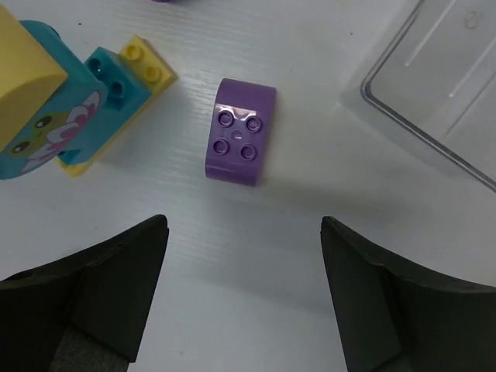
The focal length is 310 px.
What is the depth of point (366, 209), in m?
0.196
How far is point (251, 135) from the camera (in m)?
0.174
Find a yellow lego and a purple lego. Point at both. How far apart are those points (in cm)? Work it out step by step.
Yellow lego: at (32, 75), depth ≈ 9.8 cm
Purple lego: at (243, 106), depth ≈ 17.1 cm
Gap in the image plane ≈ 6.7 cm
Depth gap = 17.1 - 9.8 = 7.3 cm
Total distance = √(gap in the image plane² + depth gap²) = √(6.7² + 7.3²) = 9.9 cm
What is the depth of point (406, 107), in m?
0.182
